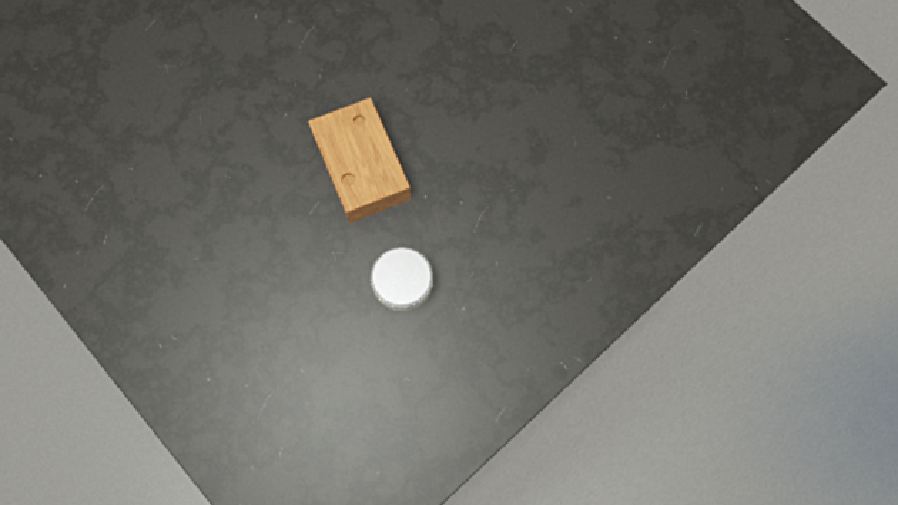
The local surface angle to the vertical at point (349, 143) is 90 deg.
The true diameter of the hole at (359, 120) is 0.017 metres.
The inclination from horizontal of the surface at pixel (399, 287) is 0 deg.
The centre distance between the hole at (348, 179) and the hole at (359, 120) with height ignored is 0.091 metres.
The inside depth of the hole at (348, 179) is 0.008 metres.
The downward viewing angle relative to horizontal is 74 deg.
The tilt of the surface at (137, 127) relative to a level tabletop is 0 deg.
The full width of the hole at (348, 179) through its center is 0.020 metres.
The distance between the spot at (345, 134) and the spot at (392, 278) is 0.217 metres.
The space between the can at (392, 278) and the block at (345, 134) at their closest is 0.067 metres.
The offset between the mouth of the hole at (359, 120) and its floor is 0.009 metres.
